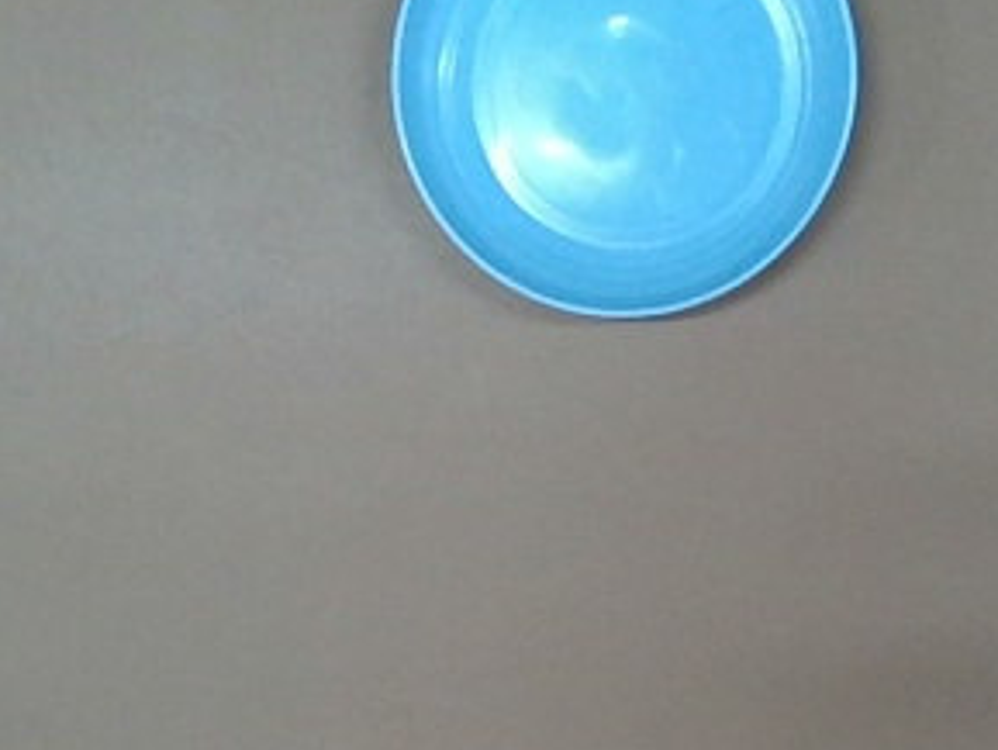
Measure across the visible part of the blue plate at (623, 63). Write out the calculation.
Physical size ≈ 19.8 cm
Edge pixels: (395, 74), (854, 74)
Apparent size = 854 - 395 = 459 px
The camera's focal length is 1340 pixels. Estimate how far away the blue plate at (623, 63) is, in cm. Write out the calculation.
Distance = focal length × physical size / apparent size = 1340 × 19.8 / 459 = 57.8 cm
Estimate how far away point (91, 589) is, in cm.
64.9
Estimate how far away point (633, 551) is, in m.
0.63
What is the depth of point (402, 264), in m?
0.61
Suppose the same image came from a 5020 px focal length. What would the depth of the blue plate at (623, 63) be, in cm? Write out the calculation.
Distance = focal length × physical size / apparent size = 5020 × 19.8 / 459 = 216.5 cm
